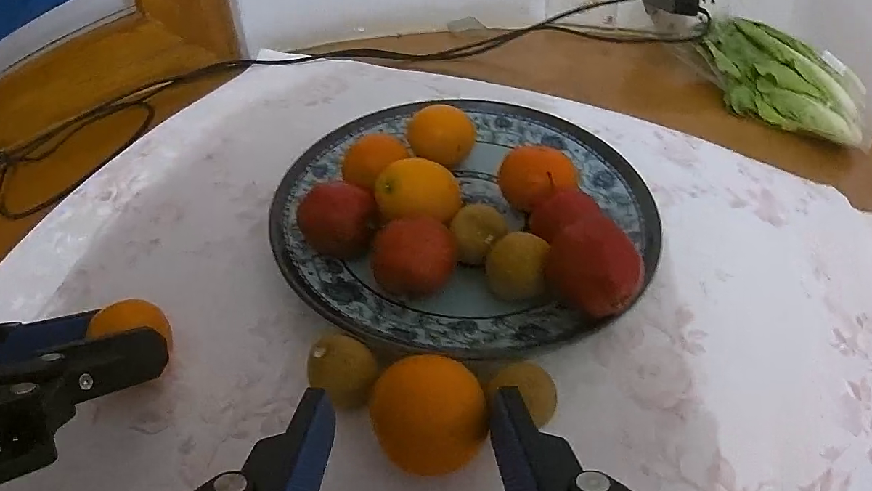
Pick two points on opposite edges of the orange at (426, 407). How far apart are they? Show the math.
Actual span ≈ 3.4 cm
Edges: (425, 355), (429, 475)
Span in pixels = √((429 - 425)² + (475 - 355)²) = 120 px
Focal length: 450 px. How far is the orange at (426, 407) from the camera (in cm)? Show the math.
Depth = focal length × actual span / span in pixels = 450 × 3.4 / 120 = 12.8 cm
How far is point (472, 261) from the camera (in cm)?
17.2
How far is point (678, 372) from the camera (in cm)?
14.8
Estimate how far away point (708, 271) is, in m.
0.178
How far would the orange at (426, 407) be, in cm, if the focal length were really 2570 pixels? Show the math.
Depth = focal length × actual span / span in pixels = 2570 × 3.4 / 120 = 72.8 cm
